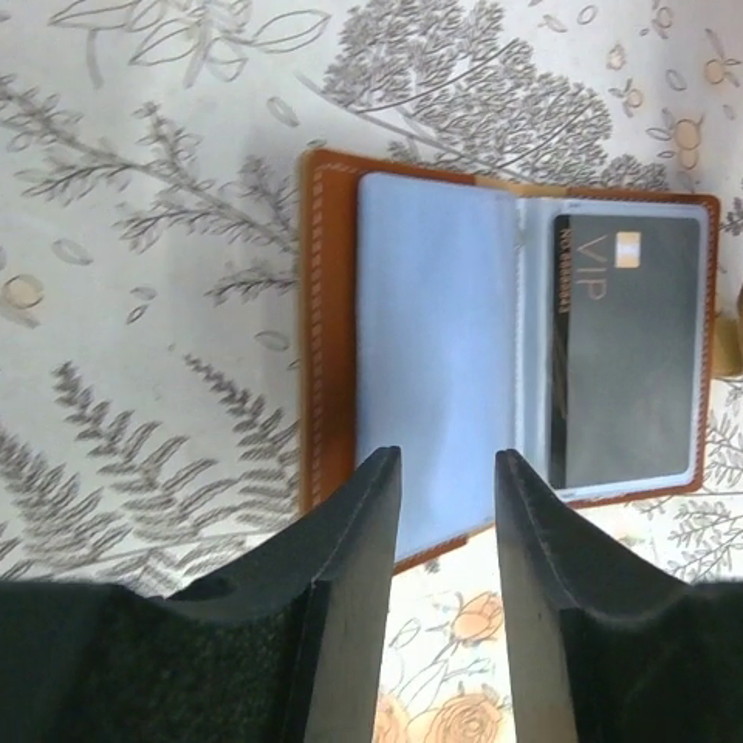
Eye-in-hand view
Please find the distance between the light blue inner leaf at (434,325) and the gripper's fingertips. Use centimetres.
Around 3.5 centimetres
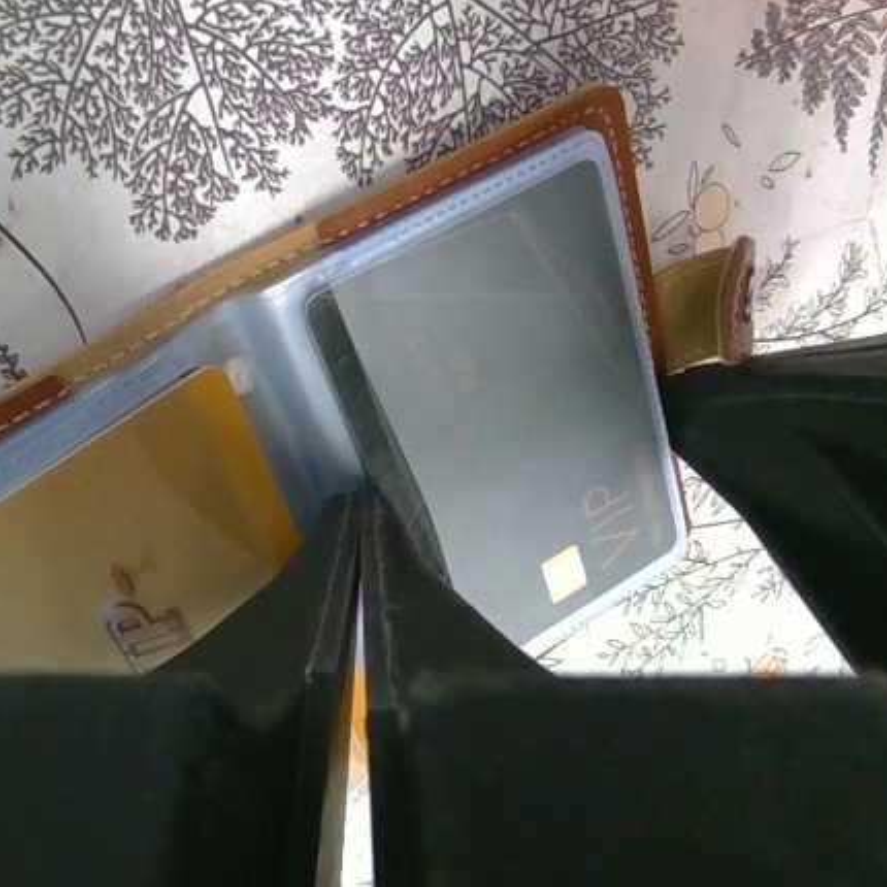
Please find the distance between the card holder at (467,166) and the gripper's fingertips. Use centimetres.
Around 5.9 centimetres
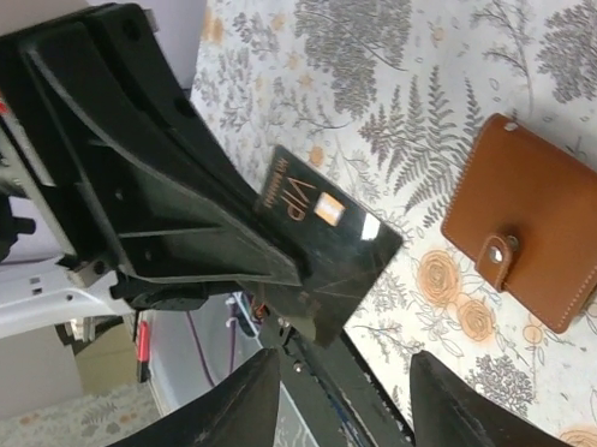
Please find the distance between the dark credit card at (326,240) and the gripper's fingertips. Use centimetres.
Around 5.3 centimetres
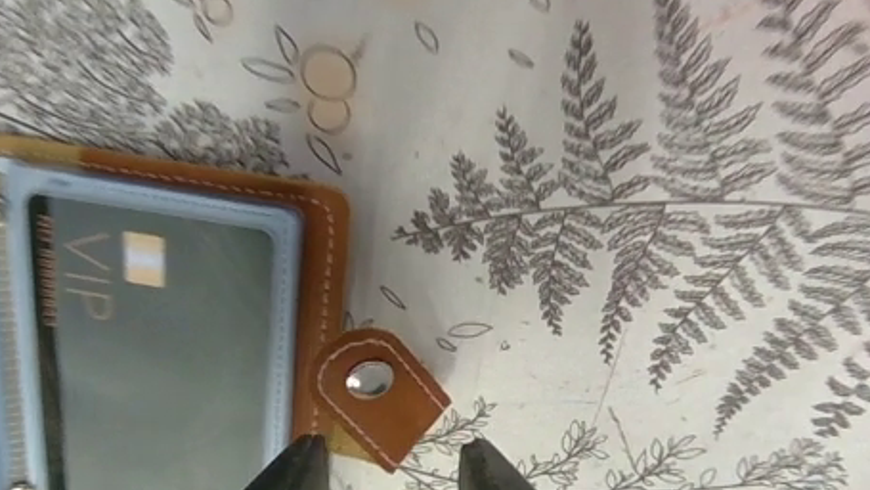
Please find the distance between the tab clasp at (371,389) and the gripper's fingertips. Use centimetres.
Around 3.3 centimetres
